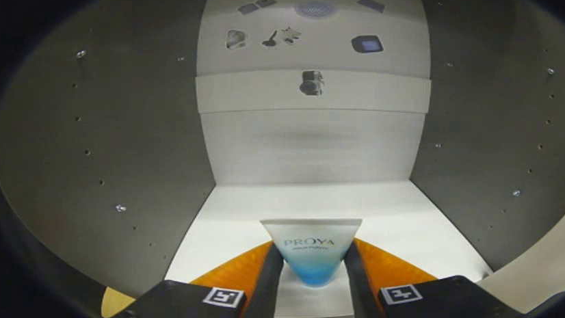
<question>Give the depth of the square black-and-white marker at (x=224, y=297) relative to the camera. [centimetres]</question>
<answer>approximately 6.9 centimetres</answer>
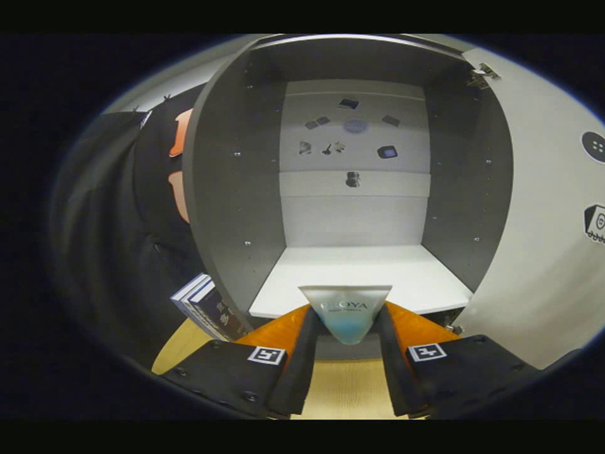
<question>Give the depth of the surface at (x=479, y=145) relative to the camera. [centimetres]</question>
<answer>approximately 21.4 centimetres</answer>
